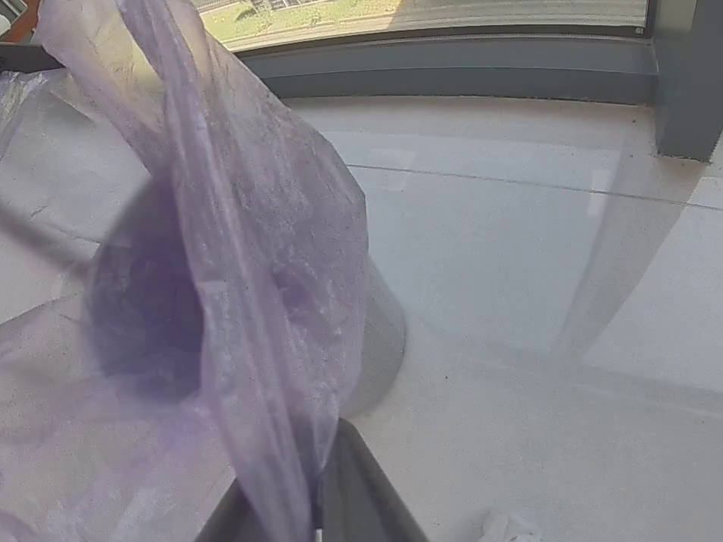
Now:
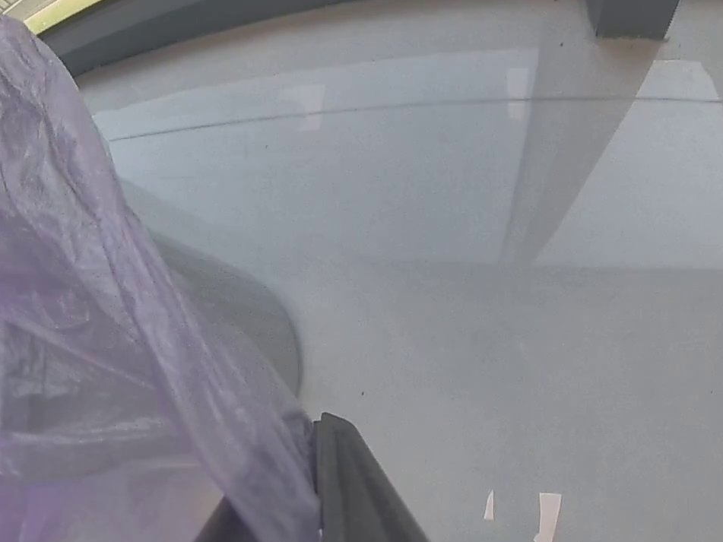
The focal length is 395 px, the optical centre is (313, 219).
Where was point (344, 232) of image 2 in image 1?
[455, 261]
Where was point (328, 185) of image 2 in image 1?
[448, 227]
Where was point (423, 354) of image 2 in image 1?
[499, 354]
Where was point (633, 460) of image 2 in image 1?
[640, 456]
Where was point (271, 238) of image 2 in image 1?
[398, 257]
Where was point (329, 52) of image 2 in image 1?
[460, 131]
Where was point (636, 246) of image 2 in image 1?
[660, 304]
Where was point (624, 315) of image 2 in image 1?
[645, 350]
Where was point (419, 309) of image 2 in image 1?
[501, 322]
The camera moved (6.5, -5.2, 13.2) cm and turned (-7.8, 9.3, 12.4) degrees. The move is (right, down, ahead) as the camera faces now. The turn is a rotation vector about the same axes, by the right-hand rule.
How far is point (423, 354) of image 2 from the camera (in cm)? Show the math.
Match in image 1: (499, 354)
Lens distortion: too large to triangulate
Estimated depth ≈ 27.7 cm
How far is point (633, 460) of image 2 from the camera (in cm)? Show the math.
Match in image 1: (640, 456)
Lens distortion: too large to triangulate
Estimated depth ≈ 19.4 cm
